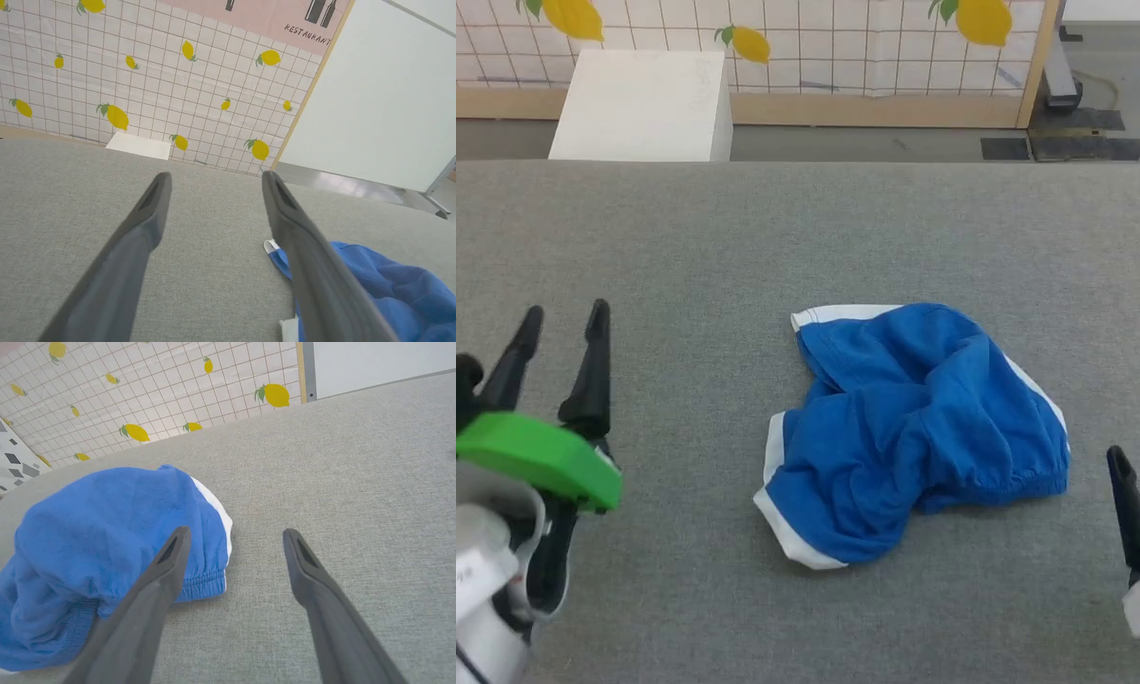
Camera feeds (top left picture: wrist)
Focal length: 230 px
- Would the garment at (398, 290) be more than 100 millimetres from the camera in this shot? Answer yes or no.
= Yes.
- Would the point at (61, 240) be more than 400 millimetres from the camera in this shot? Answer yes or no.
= No.
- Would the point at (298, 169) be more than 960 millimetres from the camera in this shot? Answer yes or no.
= Yes.
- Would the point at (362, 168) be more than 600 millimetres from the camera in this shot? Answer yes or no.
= Yes.
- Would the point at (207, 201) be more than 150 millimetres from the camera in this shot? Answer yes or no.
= Yes.
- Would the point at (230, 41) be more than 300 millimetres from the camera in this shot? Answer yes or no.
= Yes.
